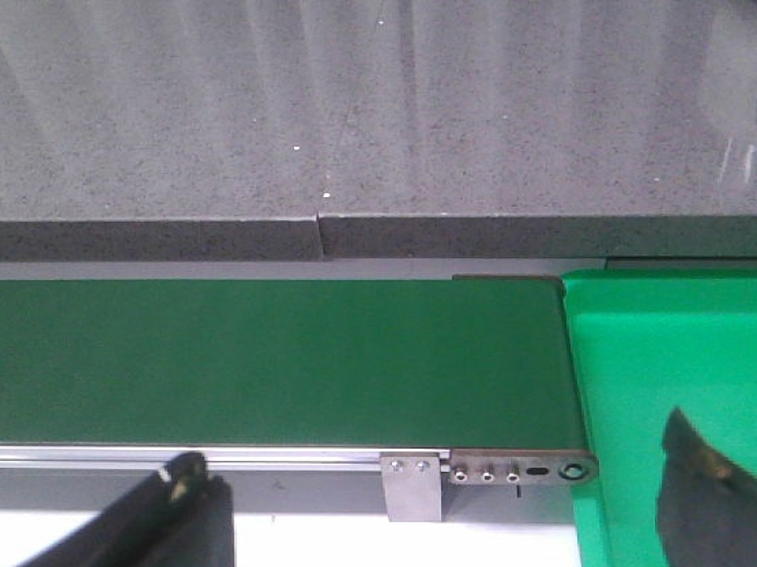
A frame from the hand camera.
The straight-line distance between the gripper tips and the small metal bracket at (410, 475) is 273 millimetres.
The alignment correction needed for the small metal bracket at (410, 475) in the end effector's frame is 13 millimetres to the left and 151 millimetres down.
